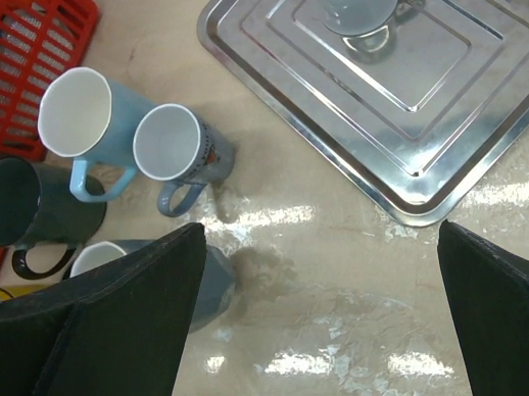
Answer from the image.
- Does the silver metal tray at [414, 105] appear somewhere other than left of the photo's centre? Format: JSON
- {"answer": "yes"}
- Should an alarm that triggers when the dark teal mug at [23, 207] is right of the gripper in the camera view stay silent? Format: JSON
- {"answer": "yes"}
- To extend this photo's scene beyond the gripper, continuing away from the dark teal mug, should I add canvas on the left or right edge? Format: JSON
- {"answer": "right"}
